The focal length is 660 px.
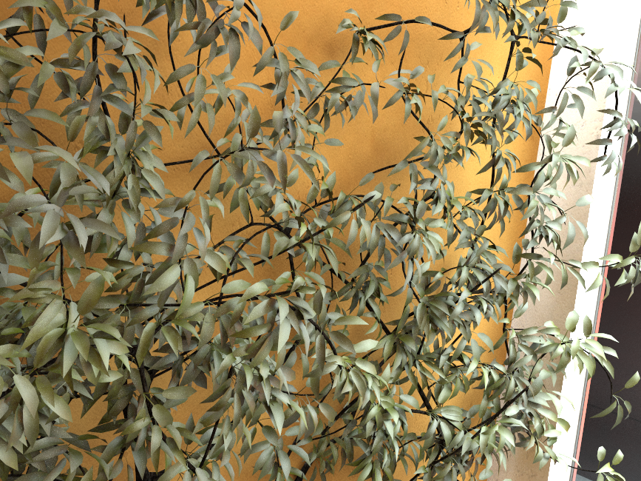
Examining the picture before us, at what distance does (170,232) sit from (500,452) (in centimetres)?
112

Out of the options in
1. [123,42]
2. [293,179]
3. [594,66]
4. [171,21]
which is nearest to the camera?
[123,42]

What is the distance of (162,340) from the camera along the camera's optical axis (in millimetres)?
1269

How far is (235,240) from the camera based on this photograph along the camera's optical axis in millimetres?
1500

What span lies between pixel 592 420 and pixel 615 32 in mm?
4224

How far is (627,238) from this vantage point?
546 centimetres

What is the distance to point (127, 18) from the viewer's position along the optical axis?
1563 mm

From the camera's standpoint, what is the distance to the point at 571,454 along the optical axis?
2.21 metres

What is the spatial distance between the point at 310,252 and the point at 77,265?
475 millimetres

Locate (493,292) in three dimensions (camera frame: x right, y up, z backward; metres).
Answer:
(0.51, -0.15, -1.93)

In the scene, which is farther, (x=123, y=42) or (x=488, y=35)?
(x=488, y=35)

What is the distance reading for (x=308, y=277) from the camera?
1704mm

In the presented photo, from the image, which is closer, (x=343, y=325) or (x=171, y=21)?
(x=171, y=21)

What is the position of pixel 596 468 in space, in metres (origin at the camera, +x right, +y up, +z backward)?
(2.30, -1.90, -5.42)

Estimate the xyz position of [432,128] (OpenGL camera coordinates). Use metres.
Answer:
(0.36, 0.36, -2.10)

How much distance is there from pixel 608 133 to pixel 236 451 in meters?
1.56

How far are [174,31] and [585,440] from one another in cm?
536

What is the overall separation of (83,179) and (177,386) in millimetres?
584

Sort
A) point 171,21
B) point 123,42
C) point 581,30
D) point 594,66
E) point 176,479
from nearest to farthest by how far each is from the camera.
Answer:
point 123,42
point 171,21
point 176,479
point 594,66
point 581,30

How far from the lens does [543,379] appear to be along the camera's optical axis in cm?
205

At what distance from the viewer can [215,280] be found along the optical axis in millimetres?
1495

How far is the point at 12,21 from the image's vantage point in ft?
4.13

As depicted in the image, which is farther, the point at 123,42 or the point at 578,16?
the point at 578,16
